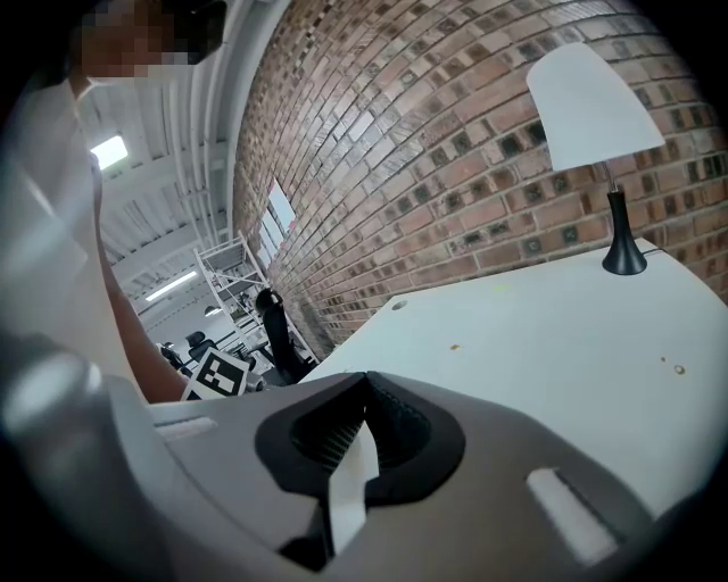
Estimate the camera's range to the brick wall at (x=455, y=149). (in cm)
32.9 cm.
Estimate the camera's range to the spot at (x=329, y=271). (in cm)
95.7 cm.
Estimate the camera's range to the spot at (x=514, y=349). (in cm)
19.0 cm.
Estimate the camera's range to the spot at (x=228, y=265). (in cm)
217.8 cm.
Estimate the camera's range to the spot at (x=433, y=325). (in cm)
36.5 cm.
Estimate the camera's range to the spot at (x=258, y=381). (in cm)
19.4 cm.
